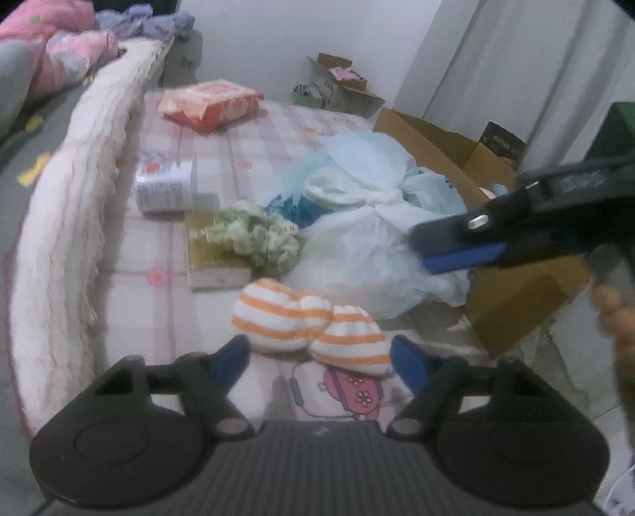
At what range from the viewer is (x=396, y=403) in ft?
0.719

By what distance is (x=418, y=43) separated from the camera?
1255 mm

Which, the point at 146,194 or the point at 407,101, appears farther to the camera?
the point at 407,101

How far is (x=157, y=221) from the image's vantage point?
0.263 metres

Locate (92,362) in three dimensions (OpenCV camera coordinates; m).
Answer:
(-0.146, 0.058, 0.140)

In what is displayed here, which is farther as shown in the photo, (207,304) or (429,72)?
(429,72)

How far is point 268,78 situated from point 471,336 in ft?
6.532

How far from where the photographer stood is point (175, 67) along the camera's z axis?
1339 millimetres

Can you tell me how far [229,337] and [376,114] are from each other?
183.4cm

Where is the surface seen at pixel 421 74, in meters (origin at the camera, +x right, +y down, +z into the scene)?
(0.594, -1.170, 1.410)

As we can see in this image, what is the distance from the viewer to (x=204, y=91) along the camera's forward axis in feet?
1.335

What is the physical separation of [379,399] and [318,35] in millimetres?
2112

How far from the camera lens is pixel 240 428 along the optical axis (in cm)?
5.9

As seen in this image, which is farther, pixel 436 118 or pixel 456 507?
pixel 436 118

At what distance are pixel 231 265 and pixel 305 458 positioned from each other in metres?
0.195

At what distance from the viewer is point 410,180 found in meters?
0.265

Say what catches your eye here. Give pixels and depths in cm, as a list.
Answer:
- cardboard box [516, 286]: 25.2 cm
- checked pink mat [254, 131]: 46.5 cm
- gold box [210, 258]: 22.3 cm
- crumpled green cloth [258, 236]: 23.0 cm
- red packet [210, 103]: 38.8 cm
- tin [165, 185]: 24.1 cm

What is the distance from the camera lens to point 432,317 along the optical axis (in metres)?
0.296
